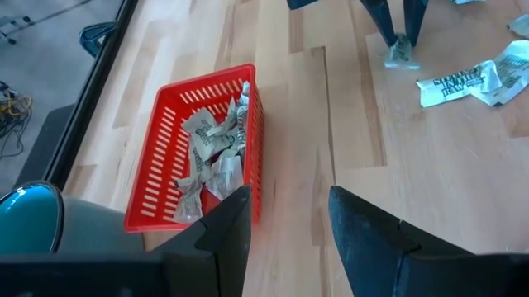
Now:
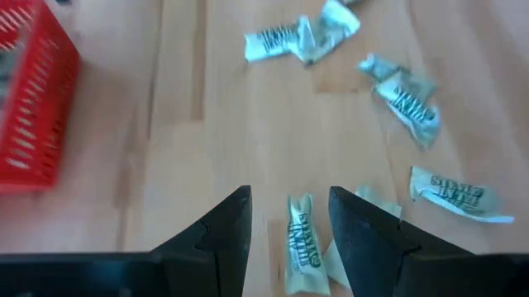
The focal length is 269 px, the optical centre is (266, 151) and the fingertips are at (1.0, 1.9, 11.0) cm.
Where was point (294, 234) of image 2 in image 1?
out of view
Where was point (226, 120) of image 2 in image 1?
[411, 165]
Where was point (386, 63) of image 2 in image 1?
out of view
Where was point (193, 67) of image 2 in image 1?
[367, 116]
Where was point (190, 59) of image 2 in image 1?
[362, 109]
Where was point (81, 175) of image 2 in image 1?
[280, 214]
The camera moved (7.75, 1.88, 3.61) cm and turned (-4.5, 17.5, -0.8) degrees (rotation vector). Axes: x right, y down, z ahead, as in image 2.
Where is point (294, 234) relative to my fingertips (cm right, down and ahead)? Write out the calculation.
In image 1: out of view, so can't triangulate
Depth ≈ 16.3 cm
Right of the camera = (x - centre x) · depth / focal length = (294 - 266) · 16.3 / 269 = 1.7 cm
Down from the camera = (y - centre y) · depth / focal length = (234 - 151) · 16.3 / 269 = 5.0 cm
Offset = (right, down, depth) - fingertips = (1.7, 5.0, 16.3) - (1.0, 1.9, 11.0) = (0.7, 3.1, 5.3) cm
Would closing now pinch that exact spot? no
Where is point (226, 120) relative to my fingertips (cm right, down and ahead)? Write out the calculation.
In image 1: (411, 165)
Lens distortion: small
Corrected for the turn = (411, 165) rotated by (4.5, -17.5, 0.8) degrees = (317, 145)
Parallax in x = 317 - 226 = 91 px
Pixels from centre = 317 - 266 = 51 px
Depth = (focal length · move right - pixels from centre · move ahead) / parallax = (269 · 7.75 - 51 · 3.61) / 91 = (2084.75 - 184.11) / 91 = 1900.64 / 91 = 20.9 cm
Right of the camera = (x - centre x) · depth / focal length = (226 - 266) · 20.9 / 269 = -3.1 cm
Down from the camera = (y - centre y) · depth / focal length = (120 - 151) · 20.9 / 269 = -2.4 cm
Offset = (right, down, depth) - fingertips = (-3.1, -2.4, 20.9) - (1.0, 1.9, 11.0) = (-4.1, -4.3, 9.9) cm
Would closing now pinch that exact spot? no
